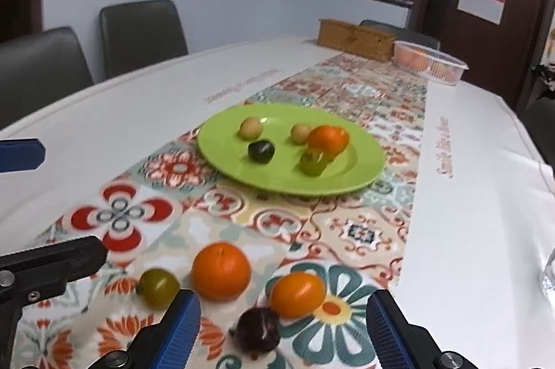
Query: For grasp planning purposes, which is wider in reality, the dark purple fruit at pixel x=256, y=333 or the orange at pixel x=220, y=273?
Result: orange
Query: For the green tomato at pixel x=158, y=285 to reach the wicker box at pixel x=339, y=35, which vertical direction in the image does it need to move?
Result: up
Query: From the viewpoint of the camera, is the wicker box at pixel x=339, y=35 to the right or left of the orange at pixel x=220, y=273?
Result: right
Query: Which way, left or right, should the green tomato at pixel x=158, y=285 be dragged across the image to reach the dark purple fruit at pixel x=256, y=333?
Result: right
Query: The wicker box at pixel x=339, y=35 is staying where it is; to get the green tomato at pixel x=158, y=285 there, must it go farther from the camera or closer to it?
Result: farther
Query: To reach where the wicker box at pixel x=339, y=35 sits, must the dark purple fruit at pixel x=256, y=333 move closer to the camera or farther from the camera?
Result: farther
